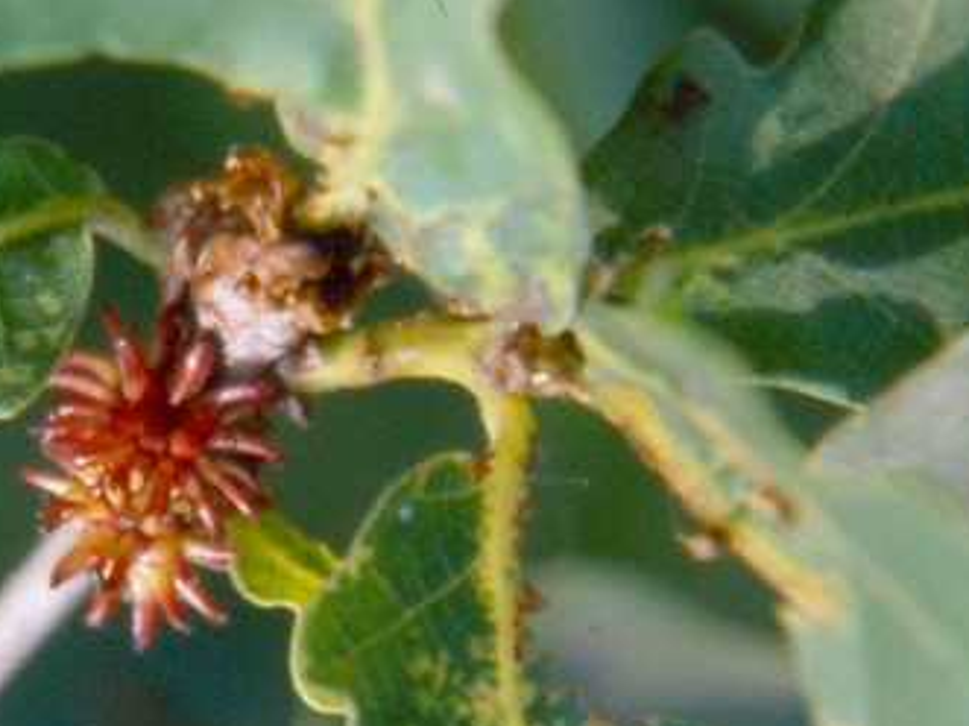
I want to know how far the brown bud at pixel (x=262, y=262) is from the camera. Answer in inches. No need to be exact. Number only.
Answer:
7
